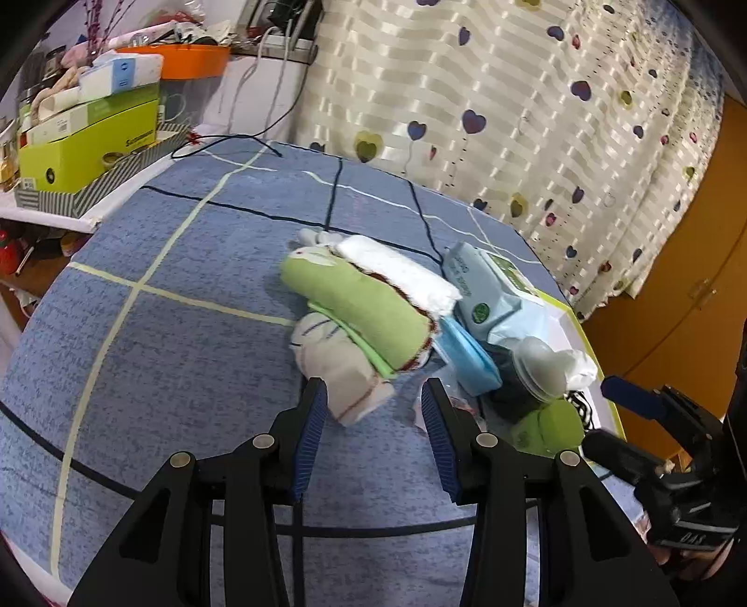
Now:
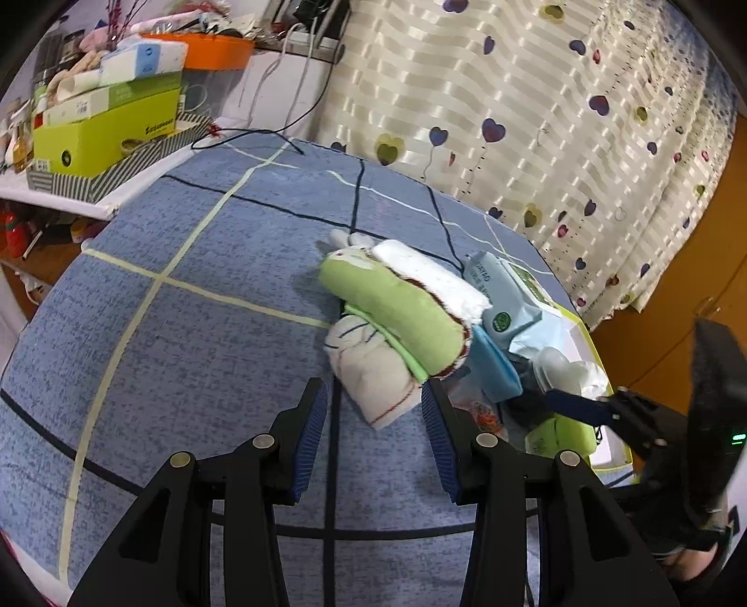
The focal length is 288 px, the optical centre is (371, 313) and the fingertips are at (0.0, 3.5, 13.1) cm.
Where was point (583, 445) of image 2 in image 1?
[569, 438]
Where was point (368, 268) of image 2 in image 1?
[328, 264]
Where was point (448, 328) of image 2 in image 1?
[413, 321]
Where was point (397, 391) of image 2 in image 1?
[360, 387]
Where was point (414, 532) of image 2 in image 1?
[387, 530]
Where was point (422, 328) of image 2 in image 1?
[384, 321]
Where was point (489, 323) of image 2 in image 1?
[467, 314]
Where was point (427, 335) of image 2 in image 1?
[389, 329]
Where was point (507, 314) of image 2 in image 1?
[486, 305]
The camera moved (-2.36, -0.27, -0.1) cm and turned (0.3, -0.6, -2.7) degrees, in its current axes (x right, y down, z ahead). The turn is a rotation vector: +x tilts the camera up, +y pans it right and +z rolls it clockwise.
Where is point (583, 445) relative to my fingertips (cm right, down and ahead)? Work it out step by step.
In image 1: (569, 438)
Lens distortion: too large to triangulate
Depth by eye ≈ 18.1 cm
Right of the camera ≈ 18.6 cm
Down from the camera ≈ 11.6 cm
Offset = (right, down, depth) − fingertips = (18.6, 11.6, 18.1) − (0.0, 3.5, 13.1) = (18.6, 8.1, 5.0) cm
Between the fingers? no
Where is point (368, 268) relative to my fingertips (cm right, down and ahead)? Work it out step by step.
In image 1: (328, 264)
Lens distortion: small
With the camera's turn undone = (328, 264) rotated by (-0.3, 0.6, 2.7) degrees = (333, 264)
Parallax in x = 333 − 368 = -35 px
Pixels from centre = 333 − 371 = -38 px
Depth = (focal length × move right − pixels from centre × move ahead) ÷ parallax = (288 × (-2.36) − (-38) × (-0.1)) ÷ (-35) = (-679.68 − 3.8) ÷ (-35) = -683.48 ÷ (-35) = 19.5 cm
Right of the camera = (x − centre x) × depth ÷ focal length = (368 − 371) × 19.5 ÷ 288 = -0.2 cm
Down from the camera = (y − centre y) × depth ÷ focal length = (268 − 313) × 19.5 ÷ 288 = -3.0 cm
Offset = (right, down, depth) − fingertips = (-0.2, -3.0, 19.5) − (0.0, 3.5, 13.1) = (-0.2, -6.5, 6.4) cm
Between the fingers? no
